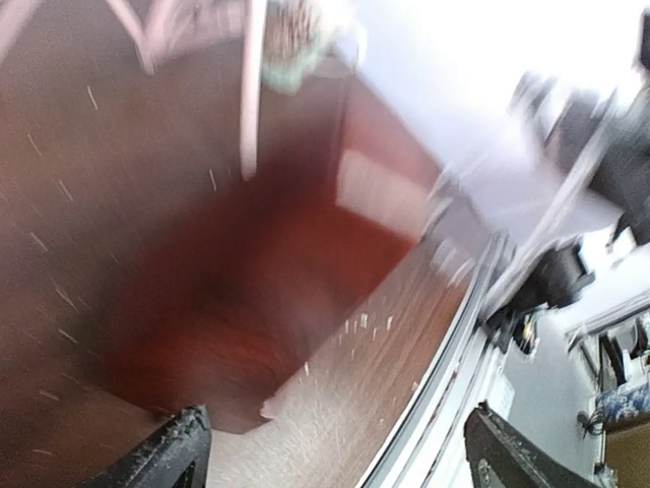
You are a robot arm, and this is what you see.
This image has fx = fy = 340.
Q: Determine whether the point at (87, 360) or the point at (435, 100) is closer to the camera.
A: the point at (87, 360)
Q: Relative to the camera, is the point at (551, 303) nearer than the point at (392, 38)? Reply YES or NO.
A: YES
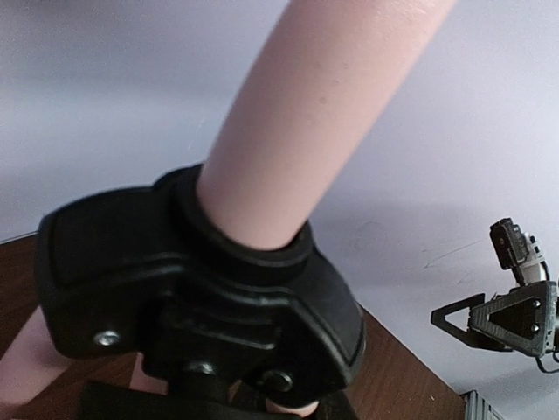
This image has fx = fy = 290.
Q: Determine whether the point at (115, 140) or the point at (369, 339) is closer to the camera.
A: the point at (115, 140)
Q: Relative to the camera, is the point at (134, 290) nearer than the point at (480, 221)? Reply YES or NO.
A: YES
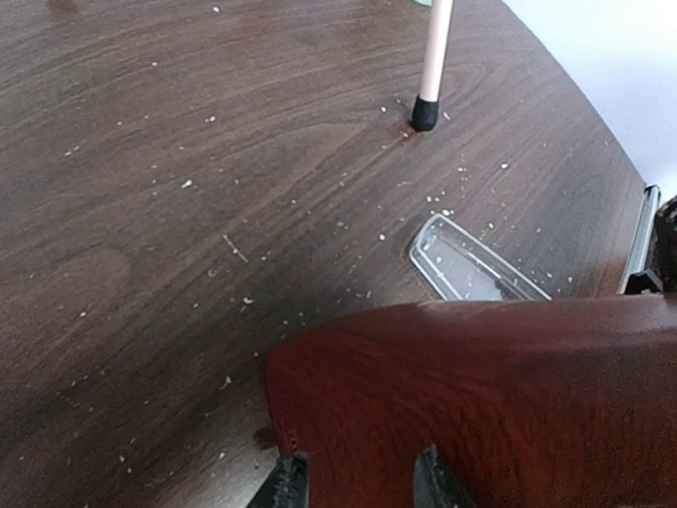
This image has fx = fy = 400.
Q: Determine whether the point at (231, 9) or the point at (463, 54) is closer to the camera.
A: the point at (231, 9)
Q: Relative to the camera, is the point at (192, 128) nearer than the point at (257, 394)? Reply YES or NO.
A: NO
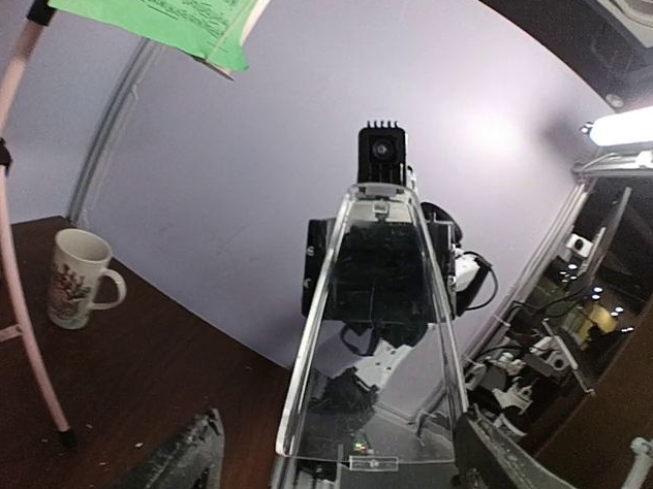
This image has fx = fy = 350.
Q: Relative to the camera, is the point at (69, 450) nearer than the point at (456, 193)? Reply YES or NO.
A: YES
